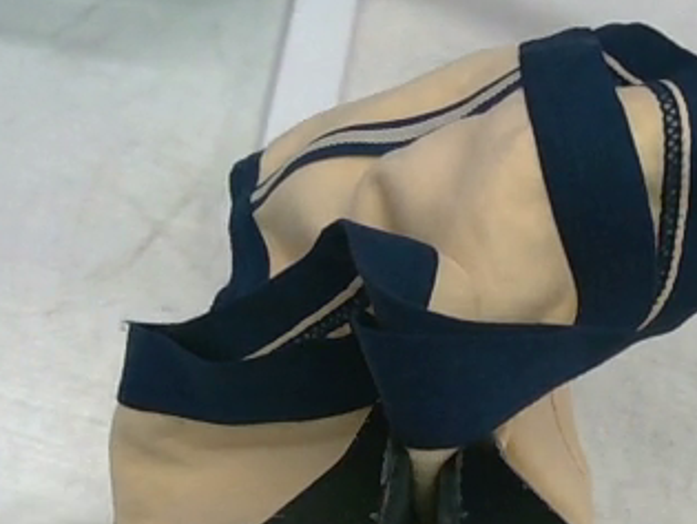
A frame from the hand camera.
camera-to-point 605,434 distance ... 39.6 centimetres
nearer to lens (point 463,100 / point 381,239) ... point 381,239
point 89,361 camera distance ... 36.0 centimetres
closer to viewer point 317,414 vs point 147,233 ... point 317,414
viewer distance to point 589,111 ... 13.1 centimetres
